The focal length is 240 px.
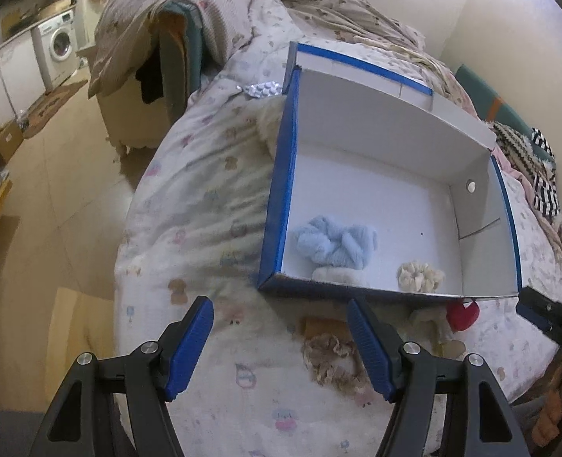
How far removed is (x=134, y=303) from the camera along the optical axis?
0.212m

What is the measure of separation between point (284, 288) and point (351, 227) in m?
0.102

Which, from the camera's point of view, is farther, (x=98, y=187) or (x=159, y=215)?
(x=98, y=187)

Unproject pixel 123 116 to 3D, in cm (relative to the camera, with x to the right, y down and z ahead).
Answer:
(-59.7, -43.0, 70.1)

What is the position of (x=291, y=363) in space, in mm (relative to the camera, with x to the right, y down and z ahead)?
(11, 139, 220)

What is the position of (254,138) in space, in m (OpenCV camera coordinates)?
(-0.044, -0.150, 0.380)

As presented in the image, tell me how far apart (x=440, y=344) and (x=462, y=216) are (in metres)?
0.226

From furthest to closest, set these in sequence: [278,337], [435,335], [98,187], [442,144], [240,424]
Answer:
[98,187] → [442,144] → [435,335] → [278,337] → [240,424]

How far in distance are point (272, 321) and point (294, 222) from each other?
0.399ft

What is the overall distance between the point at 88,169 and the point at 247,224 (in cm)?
110.1

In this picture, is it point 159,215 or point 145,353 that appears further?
point 159,215

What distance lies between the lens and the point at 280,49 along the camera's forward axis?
0.569m

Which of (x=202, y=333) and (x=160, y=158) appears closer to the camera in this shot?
(x=202, y=333)

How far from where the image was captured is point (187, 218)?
0.929ft

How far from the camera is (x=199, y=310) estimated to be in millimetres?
97

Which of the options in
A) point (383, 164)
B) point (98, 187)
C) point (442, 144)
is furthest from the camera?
point (98, 187)

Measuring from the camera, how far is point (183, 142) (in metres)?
0.336

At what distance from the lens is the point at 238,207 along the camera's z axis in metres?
0.306

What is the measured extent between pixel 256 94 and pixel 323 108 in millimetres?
258

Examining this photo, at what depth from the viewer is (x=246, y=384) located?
200mm

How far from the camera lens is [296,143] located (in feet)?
0.612

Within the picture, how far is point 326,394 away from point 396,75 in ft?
1.945

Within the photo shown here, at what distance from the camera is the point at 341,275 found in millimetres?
235
